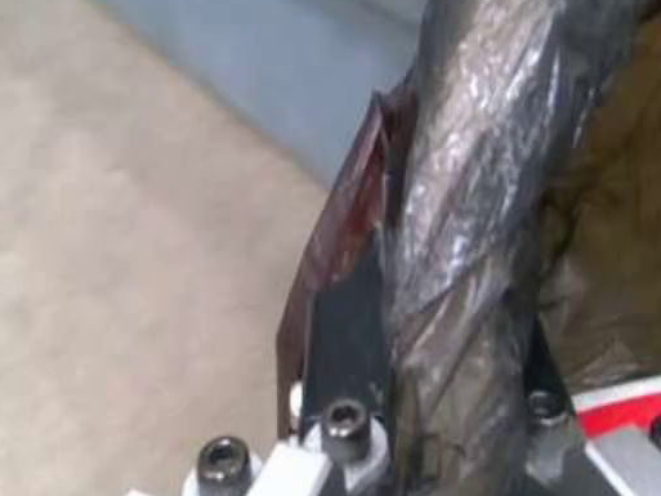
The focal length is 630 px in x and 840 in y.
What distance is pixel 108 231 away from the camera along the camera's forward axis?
0.516m

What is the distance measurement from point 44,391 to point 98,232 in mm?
114

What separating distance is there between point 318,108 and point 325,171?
0.043 metres

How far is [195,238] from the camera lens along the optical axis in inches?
20.48

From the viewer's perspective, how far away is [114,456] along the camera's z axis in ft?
1.364

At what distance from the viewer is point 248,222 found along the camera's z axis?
21.02 inches

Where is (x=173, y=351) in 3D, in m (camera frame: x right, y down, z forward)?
(-0.113, 0.056, 0.461)

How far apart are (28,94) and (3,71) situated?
40mm

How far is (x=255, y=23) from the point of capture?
22.47 inches

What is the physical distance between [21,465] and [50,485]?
0.077 feet

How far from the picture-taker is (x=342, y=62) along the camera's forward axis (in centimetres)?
50.6

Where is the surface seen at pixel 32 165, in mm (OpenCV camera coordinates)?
(-255, -53, 549)

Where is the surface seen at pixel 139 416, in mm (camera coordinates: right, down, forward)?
(-129, 86, 432)

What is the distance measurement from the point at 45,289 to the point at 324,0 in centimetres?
26.8

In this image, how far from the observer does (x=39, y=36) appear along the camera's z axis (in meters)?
0.643

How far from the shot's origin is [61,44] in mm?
638

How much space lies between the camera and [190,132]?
588 mm

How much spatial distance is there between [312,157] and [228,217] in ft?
0.309
